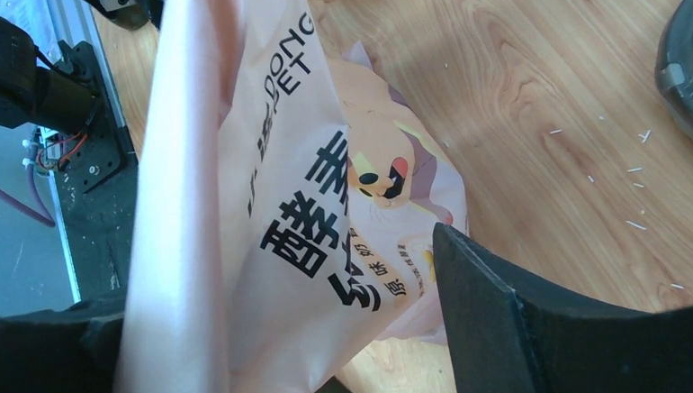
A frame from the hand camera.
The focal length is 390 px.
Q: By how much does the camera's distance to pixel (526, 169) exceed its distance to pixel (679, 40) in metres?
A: Roughly 0.077 metres.
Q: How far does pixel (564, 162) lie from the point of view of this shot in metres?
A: The camera is 0.285 metres from pixel (564, 162).
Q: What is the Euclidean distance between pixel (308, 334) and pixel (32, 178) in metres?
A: I get 0.542 metres.
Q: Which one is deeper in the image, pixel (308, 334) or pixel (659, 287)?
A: Probably pixel (659, 287).
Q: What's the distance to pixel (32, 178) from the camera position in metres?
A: 0.486 metres.
